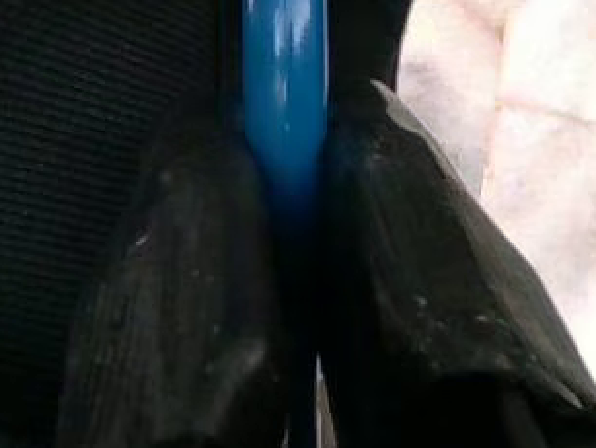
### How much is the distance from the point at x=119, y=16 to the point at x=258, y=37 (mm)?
The 3D distance between the point at x=119, y=16 and the point at x=258, y=37 comes to 23 mm.

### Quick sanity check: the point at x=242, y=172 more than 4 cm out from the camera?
yep

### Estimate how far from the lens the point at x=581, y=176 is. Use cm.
In this image, the depth of the point at x=581, y=176 is roughly 86.8 cm.

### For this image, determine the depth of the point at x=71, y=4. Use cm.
From the viewpoint of this photo, the point at x=71, y=4 is 9.3 cm away.

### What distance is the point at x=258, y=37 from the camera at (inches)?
The point at x=258, y=37 sits 3.3 in from the camera.

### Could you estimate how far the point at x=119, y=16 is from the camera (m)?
The point at x=119, y=16 lies at roughly 0.097 m from the camera.

